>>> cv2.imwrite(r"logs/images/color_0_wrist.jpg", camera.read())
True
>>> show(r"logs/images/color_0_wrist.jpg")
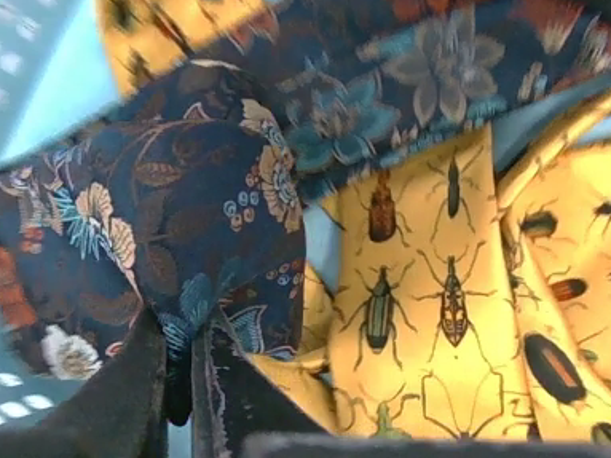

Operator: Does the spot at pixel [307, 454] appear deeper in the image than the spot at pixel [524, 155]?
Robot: no
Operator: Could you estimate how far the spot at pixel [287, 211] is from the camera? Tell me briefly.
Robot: About 14.2 centimetres from the camera.
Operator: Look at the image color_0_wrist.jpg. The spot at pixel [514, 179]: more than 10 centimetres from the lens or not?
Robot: yes
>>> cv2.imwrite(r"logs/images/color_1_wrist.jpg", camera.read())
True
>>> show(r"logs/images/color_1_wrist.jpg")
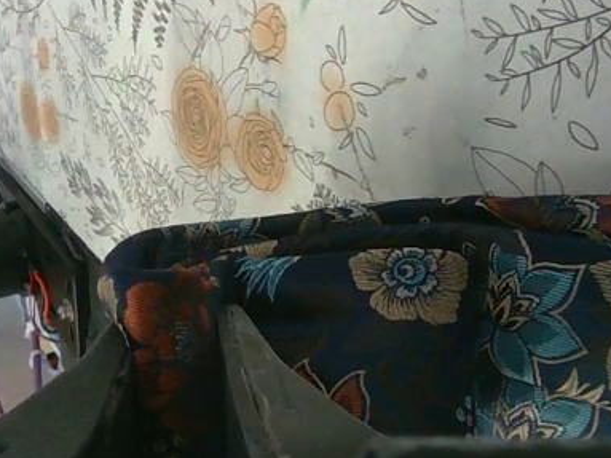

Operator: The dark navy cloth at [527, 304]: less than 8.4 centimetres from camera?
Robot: no
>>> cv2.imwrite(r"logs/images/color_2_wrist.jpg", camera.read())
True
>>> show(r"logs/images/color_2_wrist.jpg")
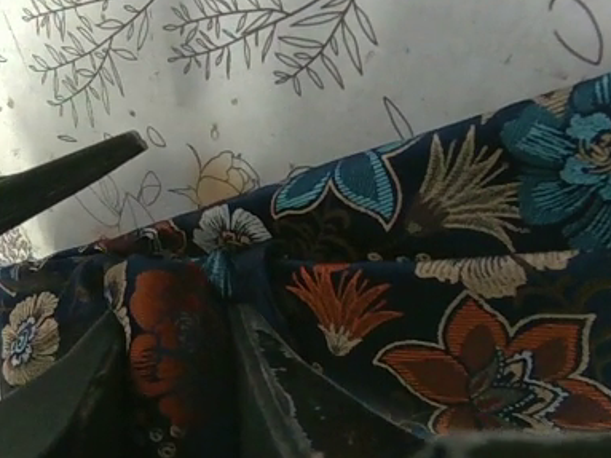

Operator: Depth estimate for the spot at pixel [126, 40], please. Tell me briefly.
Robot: 14.9 centimetres from the camera.
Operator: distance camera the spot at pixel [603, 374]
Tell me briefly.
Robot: 10.7 centimetres or so.
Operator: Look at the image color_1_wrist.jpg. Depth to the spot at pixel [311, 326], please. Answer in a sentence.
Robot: It's roughly 13.9 centimetres from the lens.
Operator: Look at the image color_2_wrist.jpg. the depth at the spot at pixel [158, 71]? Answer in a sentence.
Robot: It's 14.7 centimetres away.
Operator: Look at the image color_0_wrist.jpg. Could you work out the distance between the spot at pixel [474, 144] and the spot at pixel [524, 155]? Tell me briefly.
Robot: About 1.6 centimetres, straight-line.
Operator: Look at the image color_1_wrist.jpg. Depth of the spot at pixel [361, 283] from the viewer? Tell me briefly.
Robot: Looks like 14.2 centimetres.
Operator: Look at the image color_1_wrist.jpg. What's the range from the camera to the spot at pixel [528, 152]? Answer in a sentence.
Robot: It's about 15.7 centimetres away.
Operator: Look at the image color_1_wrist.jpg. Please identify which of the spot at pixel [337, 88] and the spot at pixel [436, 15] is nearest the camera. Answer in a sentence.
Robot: It looks like the spot at pixel [436, 15] is nearer.
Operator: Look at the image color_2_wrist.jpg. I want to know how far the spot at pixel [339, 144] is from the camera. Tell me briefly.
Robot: 13.0 centimetres, roughly.
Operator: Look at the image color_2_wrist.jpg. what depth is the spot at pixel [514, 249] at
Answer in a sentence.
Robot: I'd estimate 11.4 centimetres.
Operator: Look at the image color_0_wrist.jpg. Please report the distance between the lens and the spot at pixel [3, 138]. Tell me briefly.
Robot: 26.5 centimetres or so.
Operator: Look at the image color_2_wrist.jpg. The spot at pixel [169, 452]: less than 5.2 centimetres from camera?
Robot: no
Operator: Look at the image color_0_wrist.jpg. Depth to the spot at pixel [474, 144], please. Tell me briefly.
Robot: Roughly 21.8 centimetres from the viewpoint.
